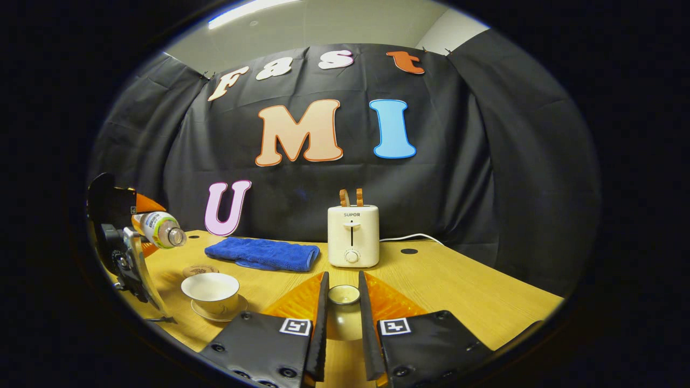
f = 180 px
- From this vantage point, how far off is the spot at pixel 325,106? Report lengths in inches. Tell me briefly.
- The camera sees the spot at pixel 325,106 at a depth of 26.7in.
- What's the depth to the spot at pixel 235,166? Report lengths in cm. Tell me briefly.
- From the lens, the spot at pixel 235,166 is about 75.3cm away.
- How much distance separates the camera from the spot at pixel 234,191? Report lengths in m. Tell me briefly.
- The spot at pixel 234,191 is at a depth of 0.757m.
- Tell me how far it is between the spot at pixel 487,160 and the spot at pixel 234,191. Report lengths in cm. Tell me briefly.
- The straight-line distance between the spot at pixel 487,160 and the spot at pixel 234,191 is 124.2cm.
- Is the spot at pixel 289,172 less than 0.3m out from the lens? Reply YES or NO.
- NO
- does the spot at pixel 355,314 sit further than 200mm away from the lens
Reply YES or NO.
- NO
